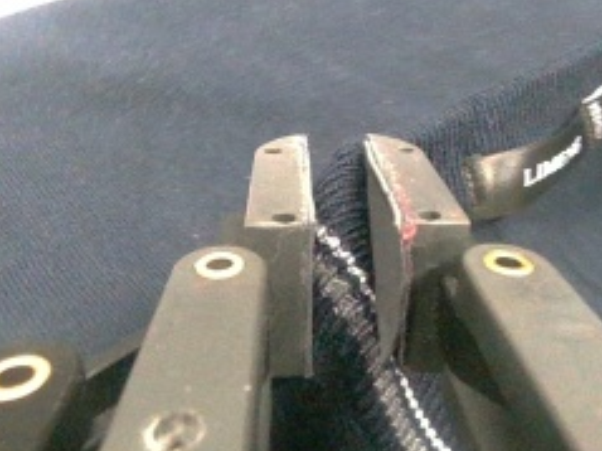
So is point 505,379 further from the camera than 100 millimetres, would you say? No.
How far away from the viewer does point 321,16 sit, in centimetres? 22.9 centimetres.
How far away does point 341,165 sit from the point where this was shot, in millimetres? 121 millimetres.
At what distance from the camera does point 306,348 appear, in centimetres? 9.4 centimetres.
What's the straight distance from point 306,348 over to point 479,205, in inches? 3.3 inches.
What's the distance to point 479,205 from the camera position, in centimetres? 15.7 centimetres.
